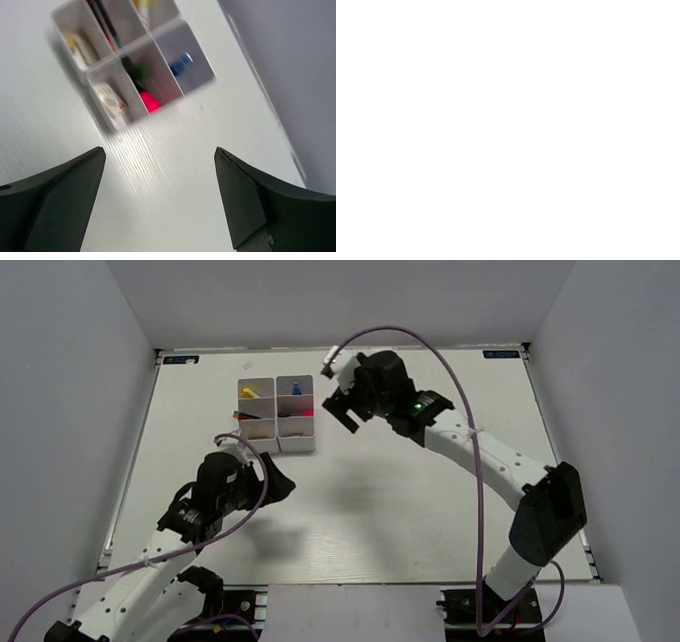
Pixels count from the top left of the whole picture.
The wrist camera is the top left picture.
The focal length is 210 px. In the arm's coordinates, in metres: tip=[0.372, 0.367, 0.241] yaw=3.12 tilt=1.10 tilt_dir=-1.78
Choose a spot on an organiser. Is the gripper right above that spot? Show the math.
Organiser: at (202, 65)
Going straight down, the gripper lands at: (118, 159)
Error right in the image: about 0.091 m
Error up in the image: about 0.129 m
Image right, in the arm's axes = (cos(yaw), sin(yaw)) = (cos(3.12), sin(3.12)) = (-1.000, 0.022)
Image up, in the arm's axes = (-sin(yaw), cos(yaw)) = (-0.022, -1.000)
Move = error right * image right + error up * image up = 0.091 * (-1.000, 0.022) + 0.129 * (-0.022, -1.000) = (-0.094, -0.127) m
Target = tip + move = (0.372, 0.367) + (-0.094, -0.127) = (0.278, 0.240) m
Length of the move = sqrt((-0.094)^2 + (-0.127)^2) = 0.158 m
Lined up (within 0.02 m)? 0.158 >= 0.02, so no
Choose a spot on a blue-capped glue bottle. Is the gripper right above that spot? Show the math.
Blue-capped glue bottle: at (181, 63)
Going straight down, the gripper lands at: (118, 159)
Error right in the image: about 0.061 m
Error up in the image: about 0.128 m
Image right, in the arm's axes = (cos(yaw), sin(yaw)) = (cos(3.12), sin(3.12)) = (-1.000, 0.022)
Image up, in the arm's axes = (-sin(yaw), cos(yaw)) = (-0.022, -1.000)
Move = error right * image right + error up * image up = 0.061 * (-1.000, 0.022) + 0.128 * (-0.022, -1.000) = (-0.064, -0.127) m
Target = tip + move = (0.372, 0.367) + (-0.064, -0.127) = (0.308, 0.240) m
Length of the move = sqrt((-0.064)^2 + (-0.127)^2) = 0.142 m
Lined up (within 0.02 m)? 0.142 >= 0.02, so no
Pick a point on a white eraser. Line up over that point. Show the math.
White eraser: at (111, 100)
Going straight down, the gripper lands at: (118, 159)
Error right in the image: about -0.018 m
Error up in the image: about 0.101 m
Image right, in the arm's axes = (cos(yaw), sin(yaw)) = (cos(3.12), sin(3.12)) = (-1.000, 0.022)
Image up, in the arm's axes = (-sin(yaw), cos(yaw)) = (-0.022, -1.000)
Move = error right * image right + error up * image up = -0.018 * (-1.000, 0.022) + 0.101 * (-0.022, -1.000) = (0.016, -0.101) m
Target = tip + move = (0.372, 0.367) + (0.016, -0.101) = (0.388, 0.266) m
Length of the move = sqrt(0.016^2 + (-0.101)^2) = 0.102 m
Already lined up (within 0.02 m)? 0.102 >= 0.02, so no
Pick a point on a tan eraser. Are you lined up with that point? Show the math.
Tan eraser: at (79, 44)
Going straight down, the gripper lands at: (118, 159)
Error right in the image: about -0.078 m
Error up in the image: about 0.191 m
Image right, in the arm's axes = (cos(yaw), sin(yaw)) = (cos(3.12), sin(3.12)) = (-1.000, 0.022)
Image up, in the arm's axes = (-sin(yaw), cos(yaw)) = (-0.022, -1.000)
Move = error right * image right + error up * image up = -0.078 * (-1.000, 0.022) + 0.191 * (-0.022, -1.000) = (0.074, -0.193) m
Target = tip + move = (0.372, 0.367) + (0.074, -0.193) = (0.446, 0.174) m
Length of the move = sqrt(0.074^2 + (-0.193)^2) = 0.207 m
Lined up (within 0.02 m)? 0.207 >= 0.02, so no
